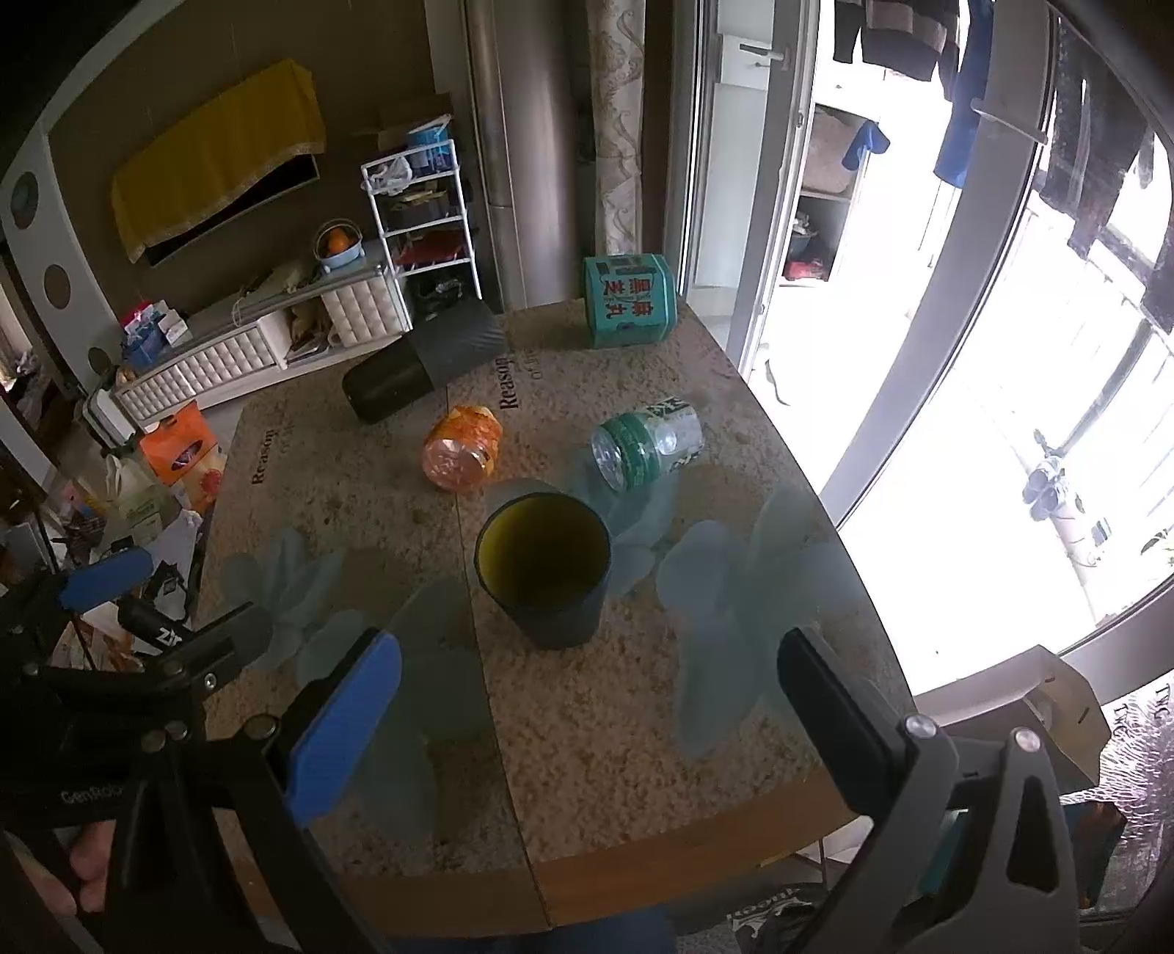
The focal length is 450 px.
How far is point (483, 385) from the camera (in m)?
0.48
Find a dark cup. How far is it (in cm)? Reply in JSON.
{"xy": [544, 570], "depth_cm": 32.1}
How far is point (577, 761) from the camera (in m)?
0.28
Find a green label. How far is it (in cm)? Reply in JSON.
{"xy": [646, 445], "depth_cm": 35.1}
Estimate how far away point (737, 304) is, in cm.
110.3
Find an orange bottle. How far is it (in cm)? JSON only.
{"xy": [462, 448], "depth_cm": 35.5}
